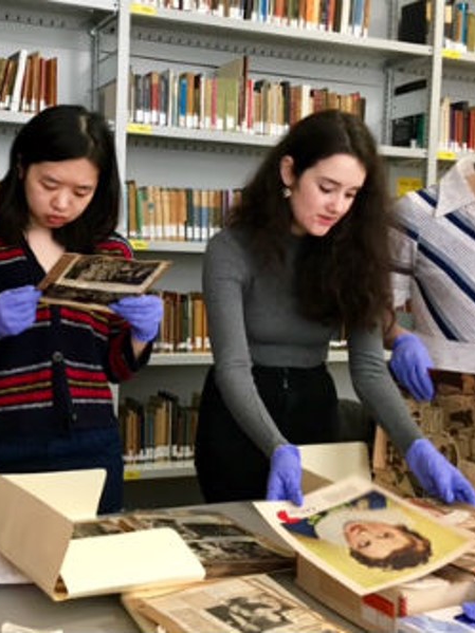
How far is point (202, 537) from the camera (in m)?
1.144
